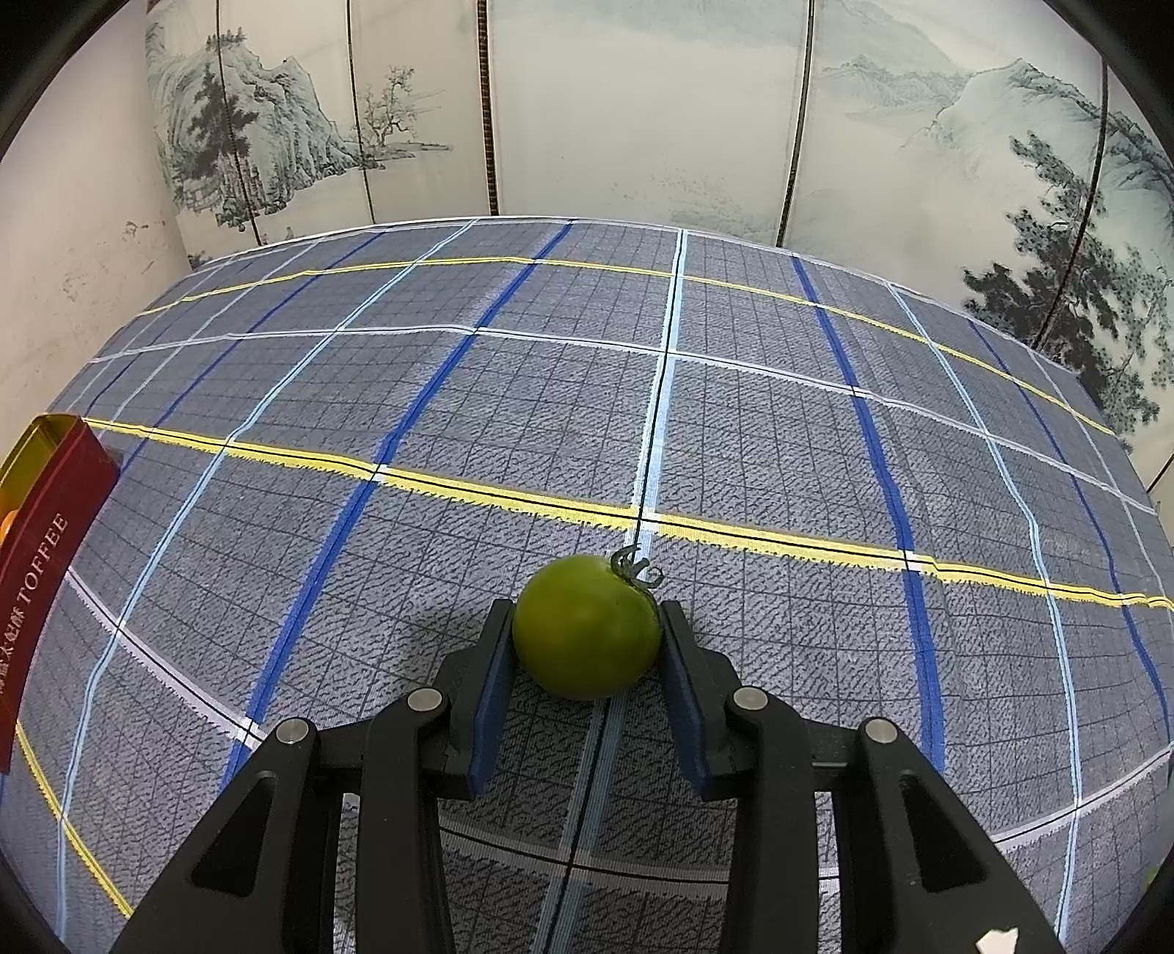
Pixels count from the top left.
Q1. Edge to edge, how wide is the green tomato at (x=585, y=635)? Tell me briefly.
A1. Around 3.5 cm, I'd say.

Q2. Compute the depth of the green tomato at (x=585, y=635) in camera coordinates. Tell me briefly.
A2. That's 9.6 cm.

